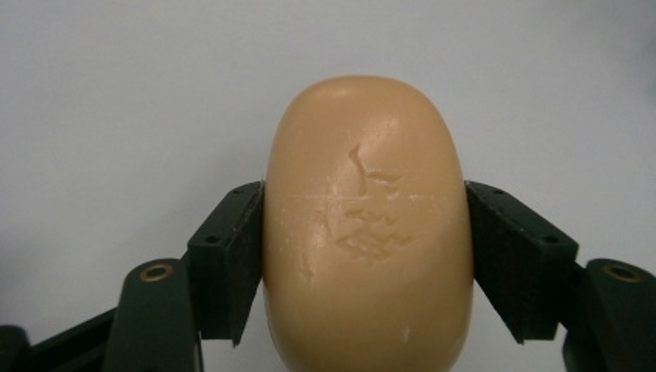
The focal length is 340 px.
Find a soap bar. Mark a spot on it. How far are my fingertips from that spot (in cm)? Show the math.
Where the fingertips would meet: pixel (356, 208), depth ~ 11.4 cm
Soap bar: pixel (367, 267), depth ~ 7.4 cm
Forward = object depth - fingertip depth = 7.4 - 11.4 = -4.0 cm
Right of the fingertips ~ -0.1 cm
Down from the fingertips ~ 1.0 cm
Straight-line distance = sqrt(forward**2 + right**2 + down**2) = sqrt((-4.0)**2 + (-0.1)**2 + 1.0**2) = 4.1 cm
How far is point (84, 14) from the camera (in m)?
0.23
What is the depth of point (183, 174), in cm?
17.8
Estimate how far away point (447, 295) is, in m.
0.08
